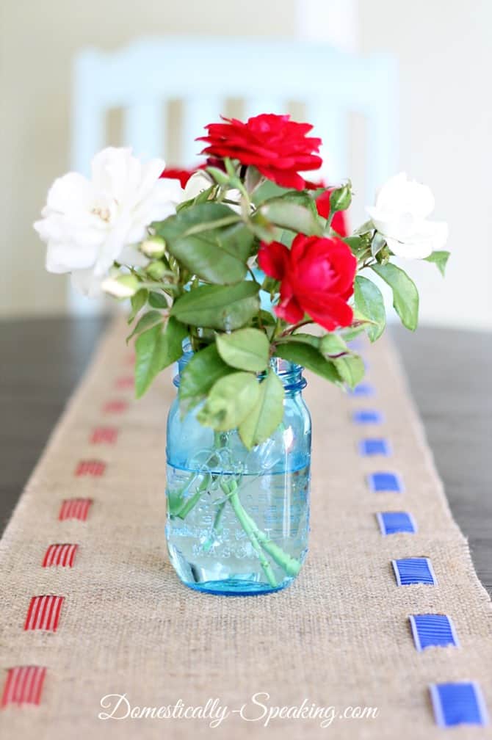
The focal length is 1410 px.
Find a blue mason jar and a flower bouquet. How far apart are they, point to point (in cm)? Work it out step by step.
Blue mason jar: pixel (239, 498), depth: about 79.8 cm
Flower bouquet: pixel (238, 321), depth: about 75.3 cm
Gap in the image plane: about 9.9 cm
Depth gap = 79.8 - 75.3 = 4.5 cm
Straight-line distance = sqrt(gap in the image plane^2 + depth gap^2) = sqrt(9.9^2 + 4.5^2) = 10.9 cm
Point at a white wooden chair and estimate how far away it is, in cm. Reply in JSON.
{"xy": [235, 81], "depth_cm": 183.3}
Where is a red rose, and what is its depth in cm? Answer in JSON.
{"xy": [266, 146], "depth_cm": 72.4}
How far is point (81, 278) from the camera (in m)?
0.746
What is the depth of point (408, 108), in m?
2.205
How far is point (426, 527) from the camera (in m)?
0.936
